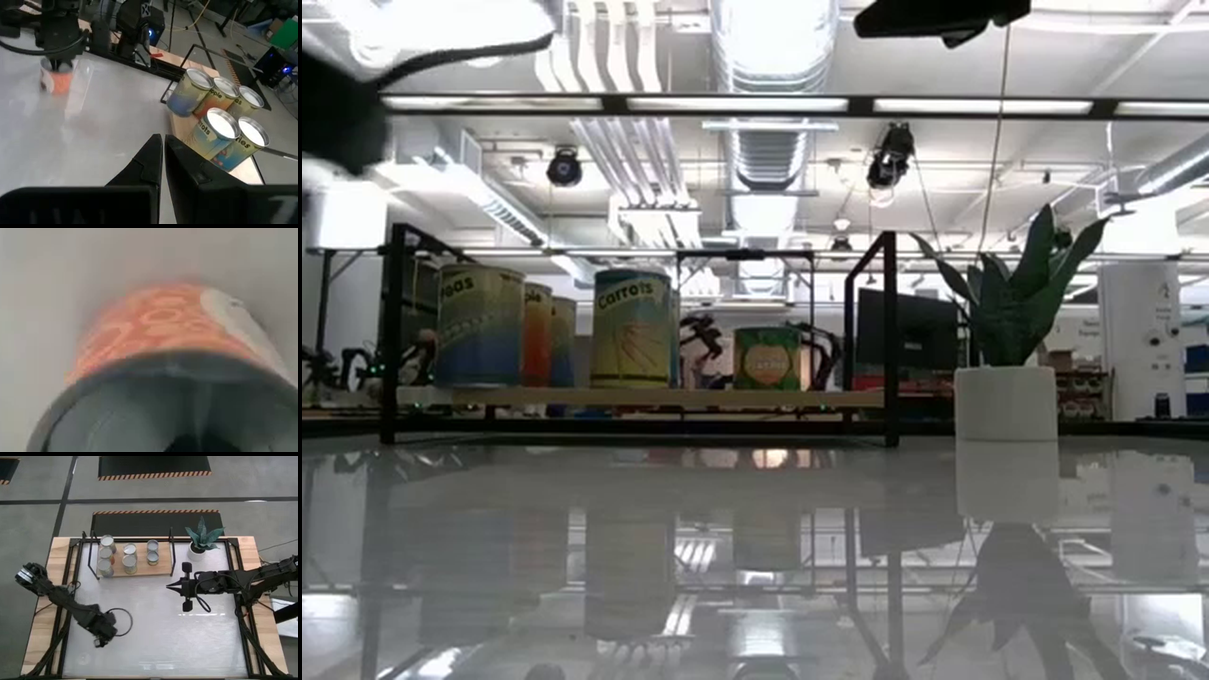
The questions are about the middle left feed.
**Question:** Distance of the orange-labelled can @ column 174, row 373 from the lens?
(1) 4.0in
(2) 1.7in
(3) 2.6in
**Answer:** 1

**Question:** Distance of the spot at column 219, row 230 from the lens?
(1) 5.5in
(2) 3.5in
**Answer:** 1

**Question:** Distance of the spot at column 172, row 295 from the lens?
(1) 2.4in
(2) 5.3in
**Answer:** 2

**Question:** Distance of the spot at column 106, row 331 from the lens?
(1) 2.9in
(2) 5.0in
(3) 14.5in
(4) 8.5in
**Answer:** 2

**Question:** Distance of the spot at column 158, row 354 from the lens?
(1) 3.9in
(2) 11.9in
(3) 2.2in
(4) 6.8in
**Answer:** 1

